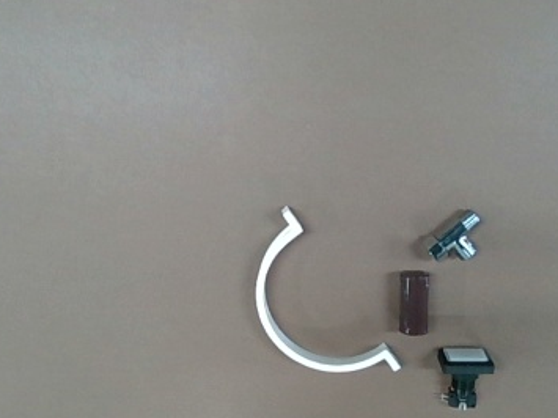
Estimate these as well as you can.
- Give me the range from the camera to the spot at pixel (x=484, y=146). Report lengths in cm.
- 60.1 cm
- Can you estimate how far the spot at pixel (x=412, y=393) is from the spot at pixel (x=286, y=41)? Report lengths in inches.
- 15.1 in
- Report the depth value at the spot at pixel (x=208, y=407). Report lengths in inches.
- 25.5 in
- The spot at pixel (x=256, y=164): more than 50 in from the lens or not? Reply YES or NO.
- NO
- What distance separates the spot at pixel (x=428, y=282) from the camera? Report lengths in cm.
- 61.8 cm
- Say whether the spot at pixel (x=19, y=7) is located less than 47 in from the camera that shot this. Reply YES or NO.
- YES
